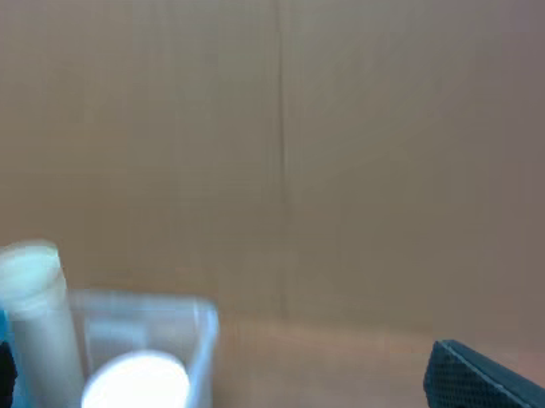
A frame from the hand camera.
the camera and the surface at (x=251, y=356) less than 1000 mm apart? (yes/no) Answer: Yes.
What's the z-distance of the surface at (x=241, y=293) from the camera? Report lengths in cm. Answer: 68 cm.
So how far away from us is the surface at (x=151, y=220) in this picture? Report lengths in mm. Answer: 653 mm.
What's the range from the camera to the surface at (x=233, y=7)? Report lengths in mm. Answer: 513 mm.
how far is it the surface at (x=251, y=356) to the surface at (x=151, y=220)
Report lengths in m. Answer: 0.25 m.
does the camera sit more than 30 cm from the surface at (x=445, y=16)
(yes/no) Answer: Yes.
